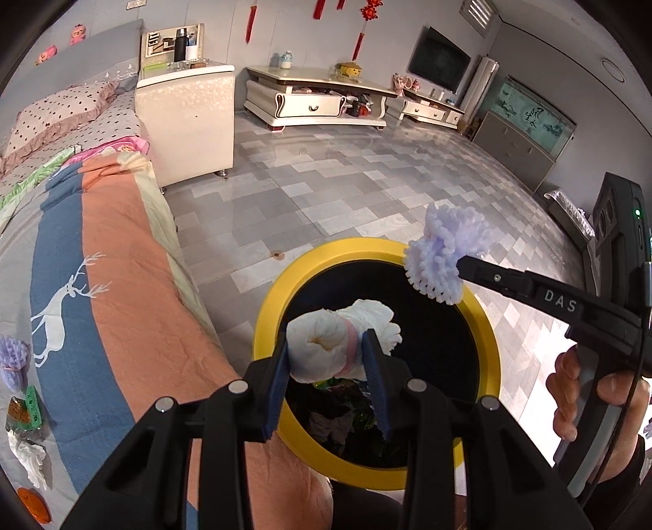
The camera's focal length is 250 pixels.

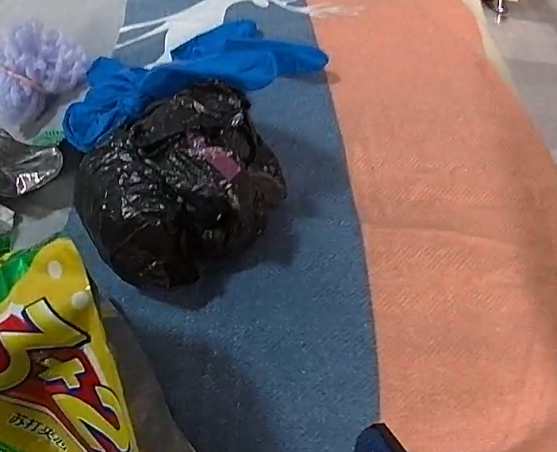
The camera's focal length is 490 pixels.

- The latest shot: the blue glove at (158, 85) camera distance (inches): 7.0
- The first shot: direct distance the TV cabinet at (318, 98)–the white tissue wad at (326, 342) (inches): 81.3
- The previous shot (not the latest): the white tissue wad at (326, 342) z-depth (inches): 4.3
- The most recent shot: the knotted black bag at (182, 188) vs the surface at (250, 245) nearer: knotted black bag at (182, 188)
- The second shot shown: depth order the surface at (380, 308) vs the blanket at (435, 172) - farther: blanket at (435, 172)
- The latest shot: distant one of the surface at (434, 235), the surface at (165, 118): surface at (434, 235)
